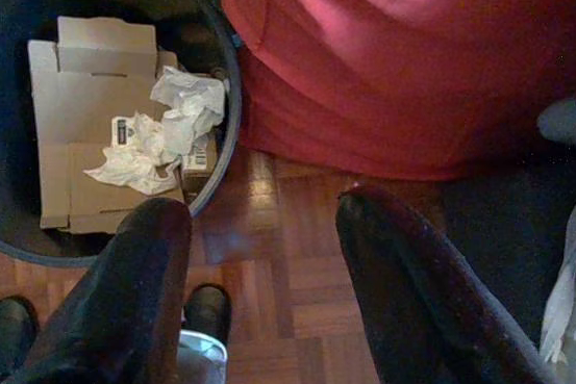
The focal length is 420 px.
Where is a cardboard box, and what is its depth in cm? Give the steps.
Position in the image: (94, 76)
Edge pixels: (102, 18), (102, 231)
Apparent size = 231 - 18 = 213 px
Actual size ~ 23.6 cm
Distance = focal length * actual size / apparent size = 420 * 23.6 / 213 = 46.5 cm
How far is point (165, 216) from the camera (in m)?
0.086
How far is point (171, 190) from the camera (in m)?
0.512
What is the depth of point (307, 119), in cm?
44.8
